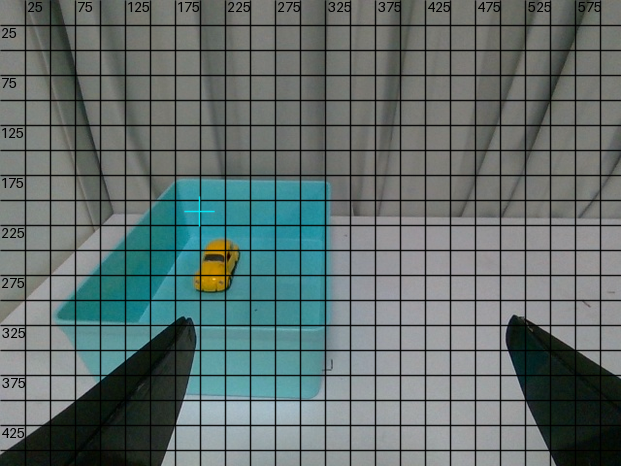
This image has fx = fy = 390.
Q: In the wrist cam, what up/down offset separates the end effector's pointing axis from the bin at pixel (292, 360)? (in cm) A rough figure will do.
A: Down: 19 centimetres.
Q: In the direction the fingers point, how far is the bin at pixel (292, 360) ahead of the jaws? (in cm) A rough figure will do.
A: 16 centimetres.
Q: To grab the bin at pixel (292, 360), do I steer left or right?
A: Left.
